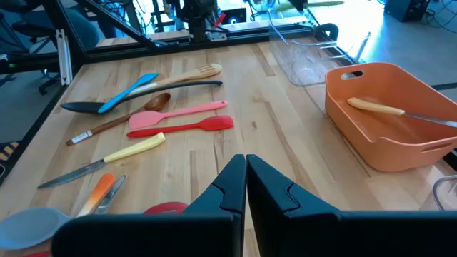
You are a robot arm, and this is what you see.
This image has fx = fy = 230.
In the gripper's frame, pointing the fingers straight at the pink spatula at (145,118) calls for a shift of 18cm left and 10cm down.
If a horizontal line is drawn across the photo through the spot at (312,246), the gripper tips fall above it.
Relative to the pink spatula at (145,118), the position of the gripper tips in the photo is lower.
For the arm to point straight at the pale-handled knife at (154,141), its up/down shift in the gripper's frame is 12cm down.
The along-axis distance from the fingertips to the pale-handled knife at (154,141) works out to 29cm.
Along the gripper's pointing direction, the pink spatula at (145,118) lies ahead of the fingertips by 36cm.
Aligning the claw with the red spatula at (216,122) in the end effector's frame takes 3cm left and 10cm down.
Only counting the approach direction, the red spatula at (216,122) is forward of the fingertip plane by 34cm.
